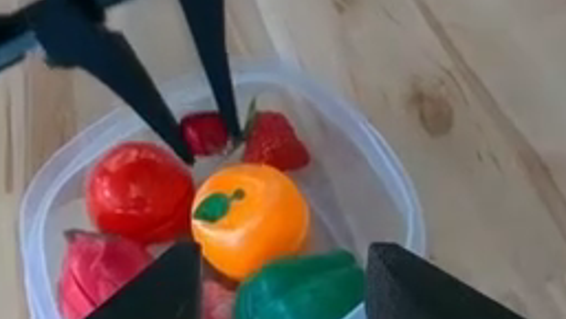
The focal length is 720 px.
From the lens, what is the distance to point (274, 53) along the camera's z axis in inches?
17.11

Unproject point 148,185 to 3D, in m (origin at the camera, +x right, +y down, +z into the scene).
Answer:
(-0.062, 0.012, 0.323)

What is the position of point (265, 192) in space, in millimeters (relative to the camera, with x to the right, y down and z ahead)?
(-8, 14, 298)

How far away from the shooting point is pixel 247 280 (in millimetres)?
290

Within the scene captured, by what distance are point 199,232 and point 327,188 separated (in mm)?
88

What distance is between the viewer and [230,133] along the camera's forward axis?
0.351m

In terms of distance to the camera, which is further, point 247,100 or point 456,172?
point 247,100

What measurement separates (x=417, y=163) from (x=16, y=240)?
0.727ft

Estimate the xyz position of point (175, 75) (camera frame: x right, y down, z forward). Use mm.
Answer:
(-68, -52, 442)

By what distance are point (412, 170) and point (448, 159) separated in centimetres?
1.8

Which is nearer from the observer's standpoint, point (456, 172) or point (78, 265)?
point (78, 265)

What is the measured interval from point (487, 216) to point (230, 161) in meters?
0.127

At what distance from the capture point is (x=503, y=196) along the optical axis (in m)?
0.343

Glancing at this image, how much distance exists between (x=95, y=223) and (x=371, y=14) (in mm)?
213

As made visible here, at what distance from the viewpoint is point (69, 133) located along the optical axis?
0.432 meters

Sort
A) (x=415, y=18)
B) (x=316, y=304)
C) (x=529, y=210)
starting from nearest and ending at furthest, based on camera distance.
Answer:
(x=316, y=304) → (x=529, y=210) → (x=415, y=18)

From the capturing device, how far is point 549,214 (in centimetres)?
33.3

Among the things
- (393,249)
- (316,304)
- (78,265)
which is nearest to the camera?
(393,249)

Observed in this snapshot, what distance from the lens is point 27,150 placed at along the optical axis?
0.430 metres

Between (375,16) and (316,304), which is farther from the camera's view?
(375,16)

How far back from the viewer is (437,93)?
0.389 metres

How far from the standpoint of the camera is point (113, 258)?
297 millimetres

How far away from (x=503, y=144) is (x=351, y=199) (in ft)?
0.263
